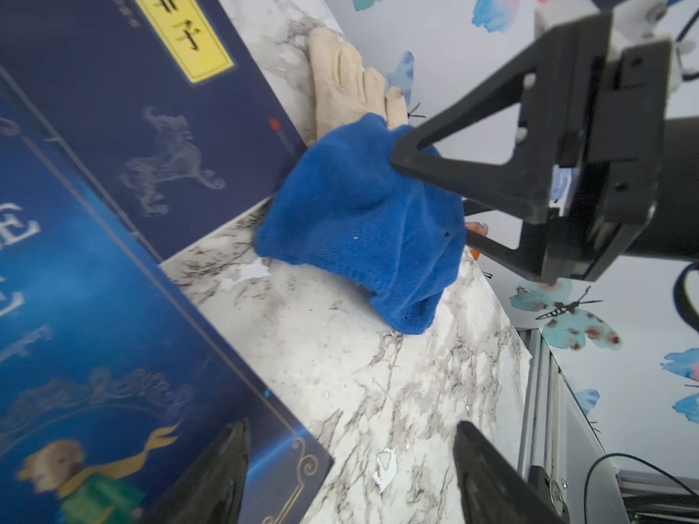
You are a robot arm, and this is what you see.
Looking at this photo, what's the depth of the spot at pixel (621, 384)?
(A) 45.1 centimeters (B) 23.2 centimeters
(A) 45.1 centimeters
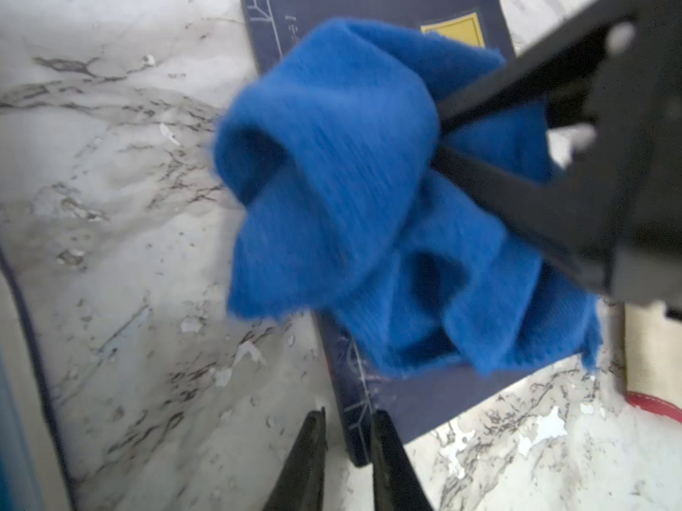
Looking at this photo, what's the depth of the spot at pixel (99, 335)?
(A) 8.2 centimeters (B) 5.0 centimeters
(A) 8.2 centimeters
